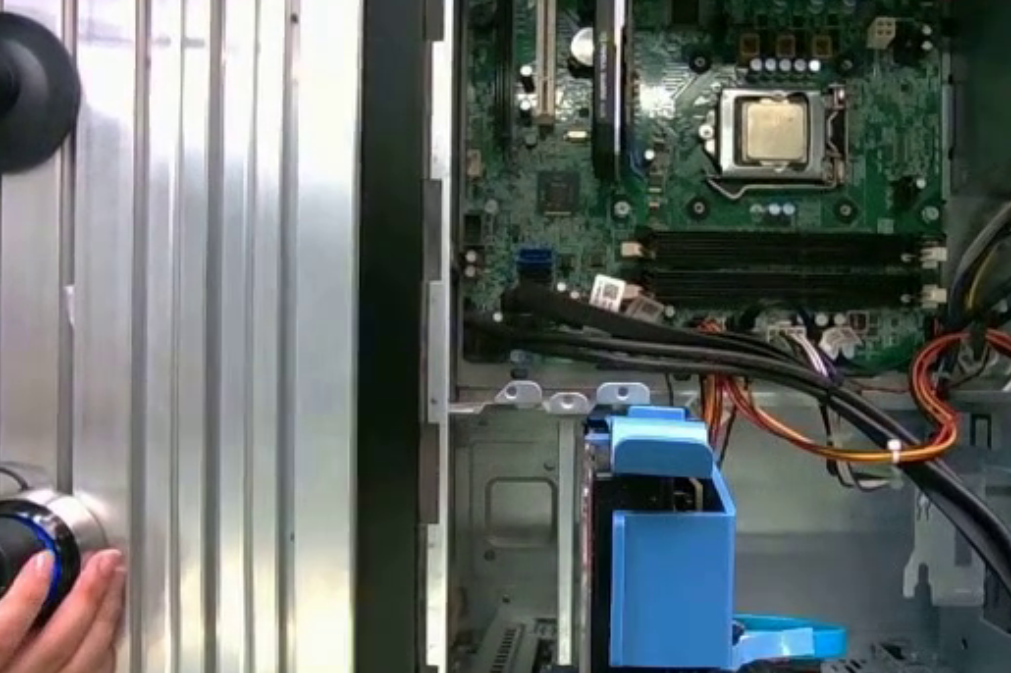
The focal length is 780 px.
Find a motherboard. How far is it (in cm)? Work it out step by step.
Position in the image: (705, 89)
Edge pixels: (464, 134), (941, 140)
Size in the image = sqrt((941 - 464)^2 + (140 - 134)^2) = 477 px
True size ≈ 24.3 cm
Distance from the camera = focal length * true size / size in the image = 780 * 24.3 / 477 = 39.7 cm
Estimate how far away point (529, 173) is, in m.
0.392
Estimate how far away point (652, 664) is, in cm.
12.3
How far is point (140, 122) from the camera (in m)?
0.412
